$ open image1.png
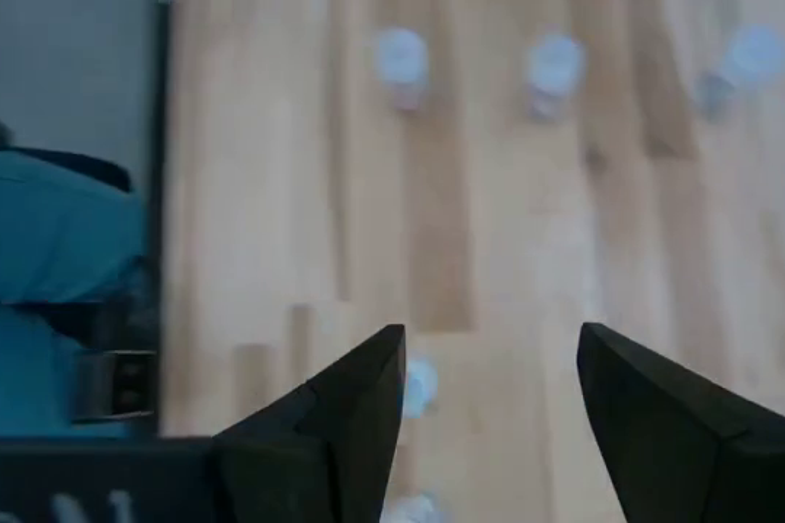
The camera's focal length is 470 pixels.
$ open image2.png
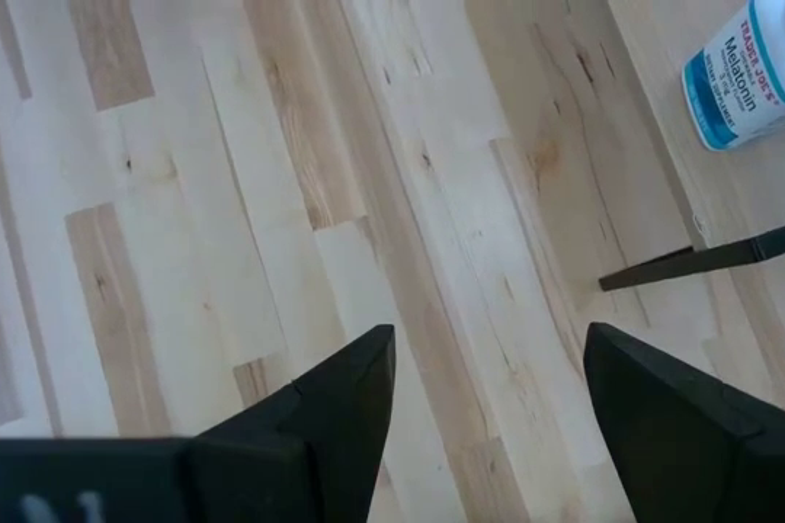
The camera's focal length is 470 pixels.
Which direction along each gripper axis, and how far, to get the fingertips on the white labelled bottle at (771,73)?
11.8 cm right / 6.2 cm up / 10.3 cm forward
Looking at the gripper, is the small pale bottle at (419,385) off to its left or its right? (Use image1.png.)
left
